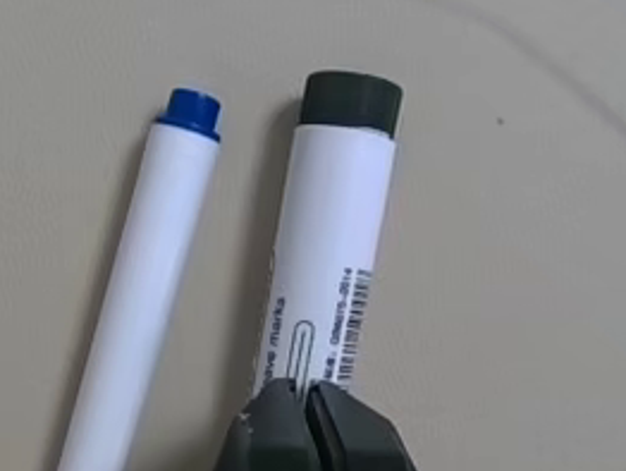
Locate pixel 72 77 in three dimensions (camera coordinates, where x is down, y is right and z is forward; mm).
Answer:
(-22, -34, 135)

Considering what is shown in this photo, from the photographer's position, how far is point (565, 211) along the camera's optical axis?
151 mm

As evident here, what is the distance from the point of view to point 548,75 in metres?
0.152

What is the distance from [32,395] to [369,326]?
5.1cm

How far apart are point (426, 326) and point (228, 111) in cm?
4.4

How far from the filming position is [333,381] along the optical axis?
0.129m

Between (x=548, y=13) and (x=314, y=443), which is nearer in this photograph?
(x=314, y=443)

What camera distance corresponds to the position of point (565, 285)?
15.1 cm

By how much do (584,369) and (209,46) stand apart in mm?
76

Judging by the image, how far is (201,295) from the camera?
138 mm

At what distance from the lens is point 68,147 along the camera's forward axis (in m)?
0.135

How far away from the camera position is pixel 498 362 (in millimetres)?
148

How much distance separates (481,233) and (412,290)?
14mm

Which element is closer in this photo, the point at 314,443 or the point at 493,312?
the point at 314,443

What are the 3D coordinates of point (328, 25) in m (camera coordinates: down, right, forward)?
(-0.030, 0.002, 0.144)

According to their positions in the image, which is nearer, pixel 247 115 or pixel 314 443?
pixel 314 443

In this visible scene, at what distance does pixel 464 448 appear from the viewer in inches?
5.75
